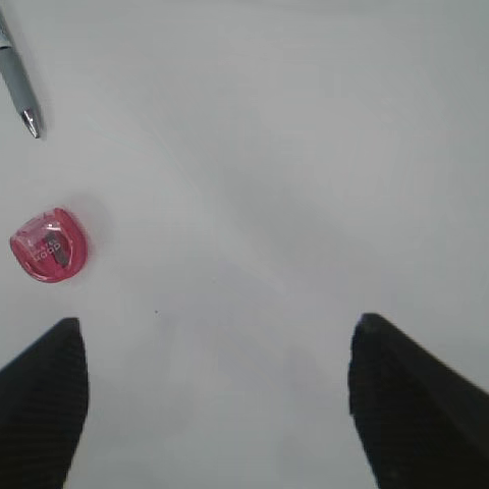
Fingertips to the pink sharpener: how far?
19.6 centimetres
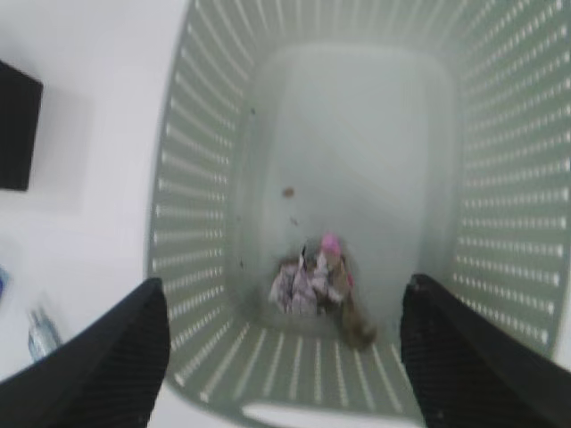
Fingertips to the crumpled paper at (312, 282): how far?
11.9 centimetres
